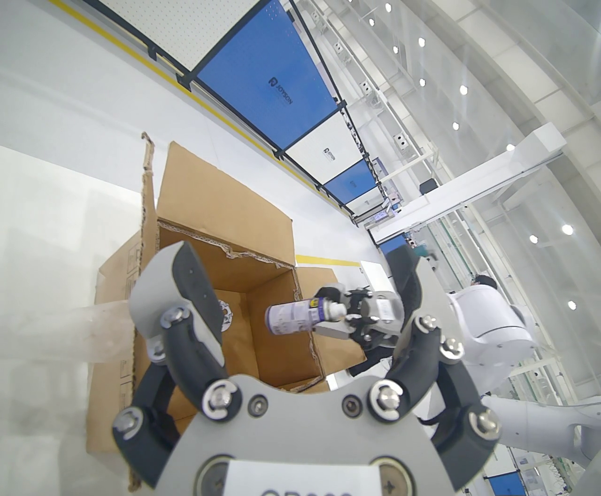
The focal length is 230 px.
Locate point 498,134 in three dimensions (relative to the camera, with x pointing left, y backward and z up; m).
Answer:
(-4.967, -5.448, 2.937)

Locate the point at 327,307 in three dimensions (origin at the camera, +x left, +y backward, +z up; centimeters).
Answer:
(-3.0, -30.3, -8.0)

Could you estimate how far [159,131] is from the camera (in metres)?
1.44

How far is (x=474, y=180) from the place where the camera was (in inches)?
199.75

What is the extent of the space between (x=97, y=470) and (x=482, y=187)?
6621mm

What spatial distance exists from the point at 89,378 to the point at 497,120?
8.14 meters

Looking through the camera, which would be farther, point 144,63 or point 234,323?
point 144,63

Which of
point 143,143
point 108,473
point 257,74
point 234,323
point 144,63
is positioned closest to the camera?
point 108,473

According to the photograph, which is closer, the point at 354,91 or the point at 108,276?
the point at 108,276

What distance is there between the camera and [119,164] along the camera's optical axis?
1.08 metres

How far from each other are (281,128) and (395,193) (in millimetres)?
4491

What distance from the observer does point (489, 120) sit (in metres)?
5.54

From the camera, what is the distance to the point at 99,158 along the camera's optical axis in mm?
1010

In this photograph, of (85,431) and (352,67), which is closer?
(85,431)

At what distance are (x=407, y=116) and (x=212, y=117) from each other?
633.8cm

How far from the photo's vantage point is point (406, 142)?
6140 mm

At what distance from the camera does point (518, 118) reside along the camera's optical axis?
4988 millimetres

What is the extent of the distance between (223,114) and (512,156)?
5.97m

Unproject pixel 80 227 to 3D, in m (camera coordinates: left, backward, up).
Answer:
(0.343, -0.322, 0.031)

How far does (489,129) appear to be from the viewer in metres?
5.55

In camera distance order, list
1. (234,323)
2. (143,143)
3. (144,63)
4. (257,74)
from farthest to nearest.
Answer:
(257,74) → (144,63) → (143,143) → (234,323)

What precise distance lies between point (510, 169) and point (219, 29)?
6.02m

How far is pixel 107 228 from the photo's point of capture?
35.7cm
